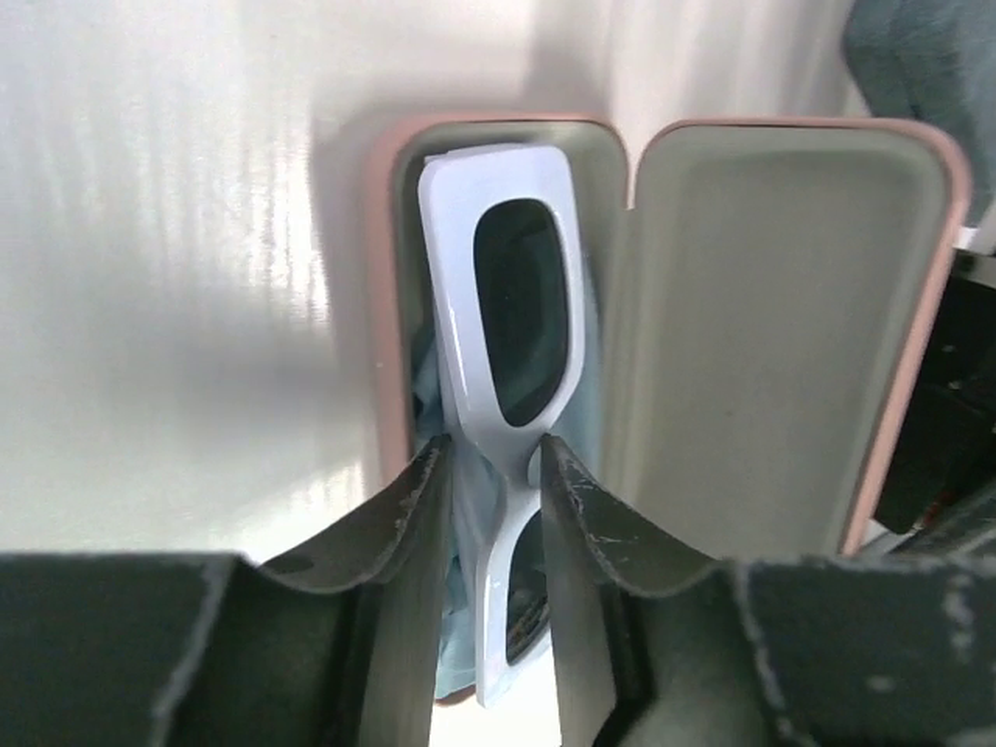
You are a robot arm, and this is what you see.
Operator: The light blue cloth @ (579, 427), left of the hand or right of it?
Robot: It's right for the light blue cloth @ (579, 427).
